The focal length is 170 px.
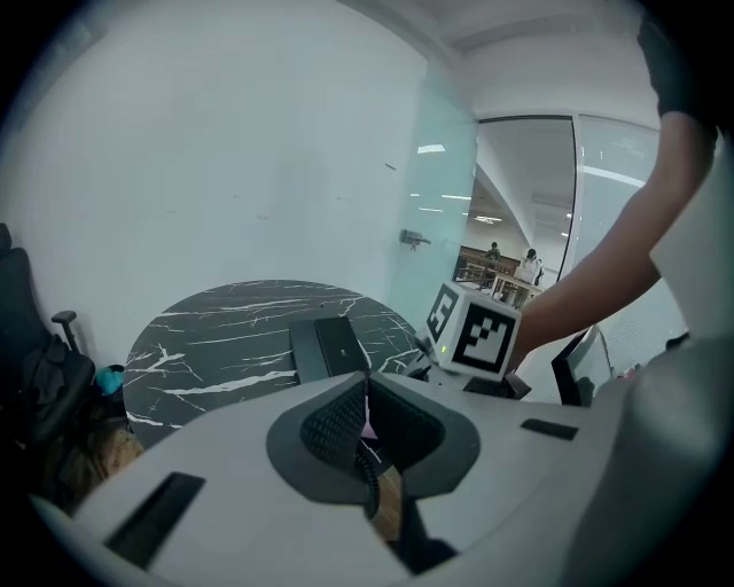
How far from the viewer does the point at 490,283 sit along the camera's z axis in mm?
3499

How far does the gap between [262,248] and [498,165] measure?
338.7 centimetres

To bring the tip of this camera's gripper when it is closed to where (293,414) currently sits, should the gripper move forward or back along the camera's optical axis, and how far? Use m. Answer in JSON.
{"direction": "back", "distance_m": 0.050}

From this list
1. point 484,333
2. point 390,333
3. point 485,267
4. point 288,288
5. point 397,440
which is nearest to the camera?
point 397,440

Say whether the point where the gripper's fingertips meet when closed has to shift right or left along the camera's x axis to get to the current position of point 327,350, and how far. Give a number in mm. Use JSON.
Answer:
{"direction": "left", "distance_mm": 74}

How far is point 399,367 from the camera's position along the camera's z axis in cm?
37.6

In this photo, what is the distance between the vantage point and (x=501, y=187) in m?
2.24

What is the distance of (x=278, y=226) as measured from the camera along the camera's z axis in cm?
70.9

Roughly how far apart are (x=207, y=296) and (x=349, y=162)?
2.895ft

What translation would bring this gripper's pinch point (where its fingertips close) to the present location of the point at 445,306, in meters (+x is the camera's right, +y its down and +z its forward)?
(0.069, -0.037, 0.049)

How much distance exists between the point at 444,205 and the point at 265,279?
1.36 m

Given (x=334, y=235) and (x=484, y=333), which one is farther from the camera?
(x=334, y=235)

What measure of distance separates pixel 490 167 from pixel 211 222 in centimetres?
319.4

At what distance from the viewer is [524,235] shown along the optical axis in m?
3.44

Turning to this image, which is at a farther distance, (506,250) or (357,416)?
(506,250)

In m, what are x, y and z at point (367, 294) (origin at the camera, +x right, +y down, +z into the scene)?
(0.009, 0.024, 1.105)

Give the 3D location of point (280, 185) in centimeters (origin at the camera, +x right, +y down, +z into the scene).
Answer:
(-37.8, -46.6, 65.1)

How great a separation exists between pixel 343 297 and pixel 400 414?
65.0cm

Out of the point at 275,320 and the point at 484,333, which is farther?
the point at 275,320

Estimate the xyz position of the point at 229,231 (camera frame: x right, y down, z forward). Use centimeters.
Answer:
(-57.3, -25.1, 59.9)

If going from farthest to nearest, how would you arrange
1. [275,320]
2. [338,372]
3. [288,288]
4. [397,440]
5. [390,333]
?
[288,288], [390,333], [275,320], [338,372], [397,440]

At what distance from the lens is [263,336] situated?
1.258 feet

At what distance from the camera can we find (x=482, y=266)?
3.70 metres

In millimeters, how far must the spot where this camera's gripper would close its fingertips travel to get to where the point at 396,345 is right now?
367

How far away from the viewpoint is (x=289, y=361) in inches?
13.10

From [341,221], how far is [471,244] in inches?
170.84

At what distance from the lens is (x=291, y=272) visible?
0.81 m
